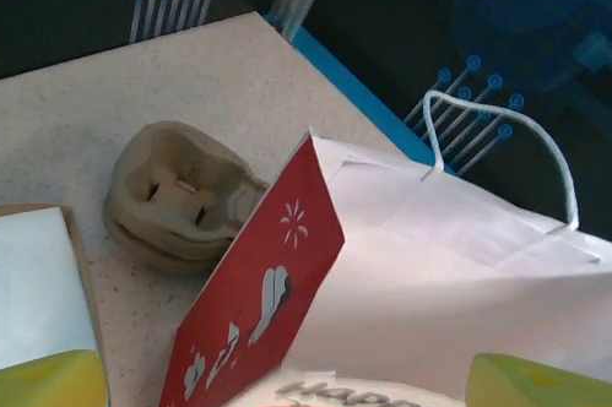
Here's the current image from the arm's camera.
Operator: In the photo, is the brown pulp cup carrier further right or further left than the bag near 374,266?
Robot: left
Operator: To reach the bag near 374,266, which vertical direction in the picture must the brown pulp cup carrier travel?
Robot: down
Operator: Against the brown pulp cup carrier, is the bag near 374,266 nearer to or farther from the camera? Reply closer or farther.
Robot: closer
